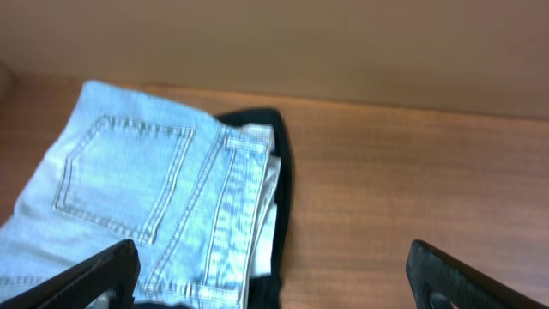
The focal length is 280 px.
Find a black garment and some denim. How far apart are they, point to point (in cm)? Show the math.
Black garment: at (266, 286), depth ≈ 28.0 cm
Denim: at (155, 176), depth ≈ 29.9 cm
Gap across the image ≈ 16.2 cm
Depth gap = 29.9 − 28.0 = 1.9 cm
Straight-line distance = √(gap across the image² + depth gap²) = √(16.2² + 1.9²) = 16.3 cm
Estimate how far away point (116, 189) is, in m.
0.294
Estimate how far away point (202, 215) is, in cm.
27.2
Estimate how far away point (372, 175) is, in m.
0.368
